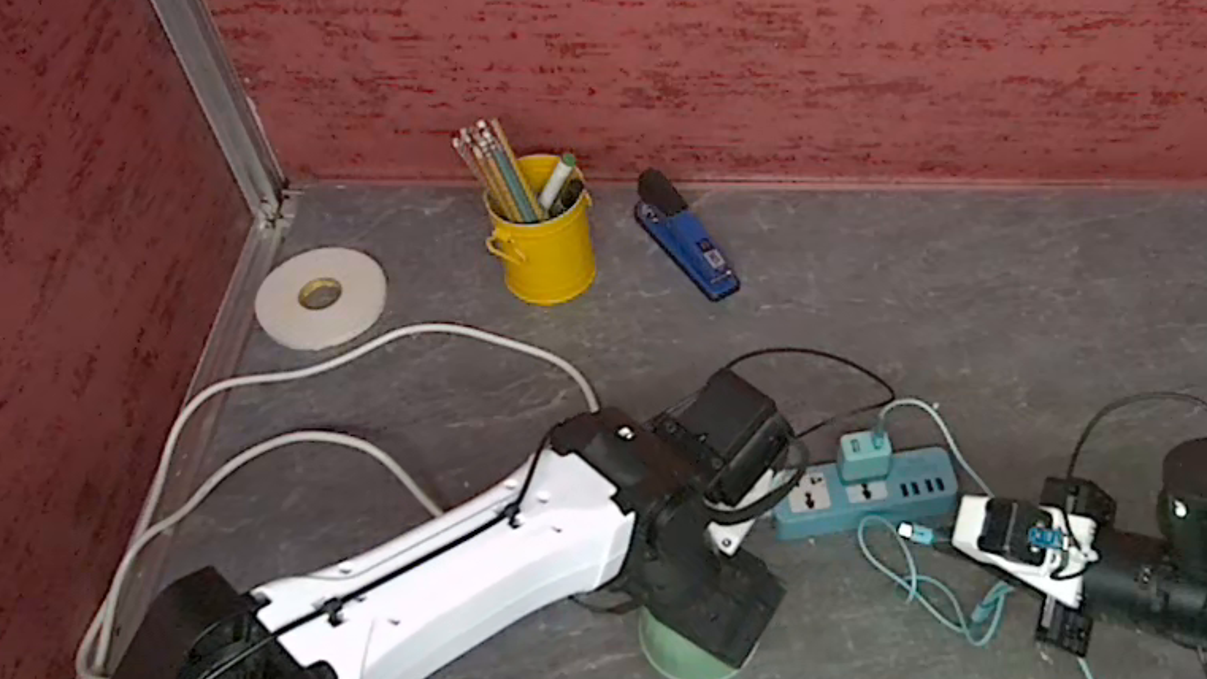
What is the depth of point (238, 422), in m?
1.05
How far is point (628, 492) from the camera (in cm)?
58.5
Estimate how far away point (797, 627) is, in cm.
92.9
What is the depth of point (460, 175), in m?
1.04
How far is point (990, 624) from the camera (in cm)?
86.5
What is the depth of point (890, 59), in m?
1.12
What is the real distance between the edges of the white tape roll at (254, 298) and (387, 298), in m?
0.13
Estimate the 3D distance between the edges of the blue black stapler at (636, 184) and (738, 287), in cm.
15.8
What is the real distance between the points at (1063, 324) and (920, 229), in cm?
18.0
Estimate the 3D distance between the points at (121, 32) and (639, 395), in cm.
55.5
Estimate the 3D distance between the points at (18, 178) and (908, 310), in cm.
75.8
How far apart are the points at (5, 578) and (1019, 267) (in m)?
0.92
